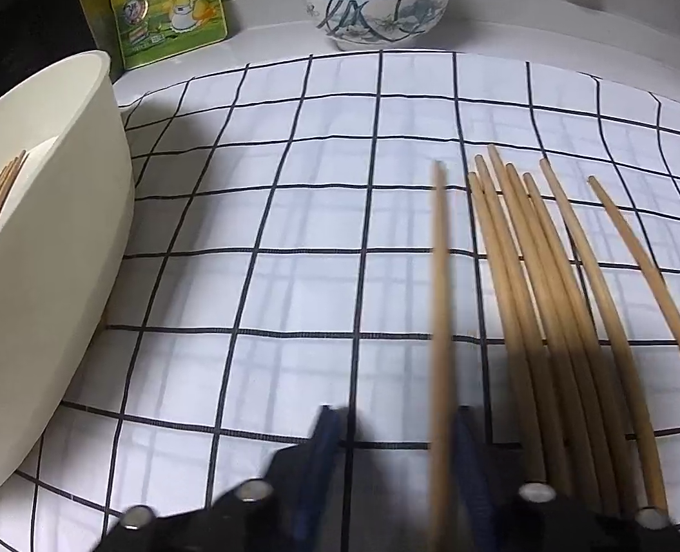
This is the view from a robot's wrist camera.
viewer distance to the spot at (x=176, y=389): 139mm
viewer distance to the spot at (x=437, y=285): 150mm
viewer distance to the spot at (x=387, y=149): 200mm
viewer distance to the spot at (x=128, y=37): 330mm
viewer distance to the spot at (x=457, y=89): 218mm
viewer distance to the spot at (x=455, y=503): 105mm
camera range to the spot at (x=158, y=93): 262mm
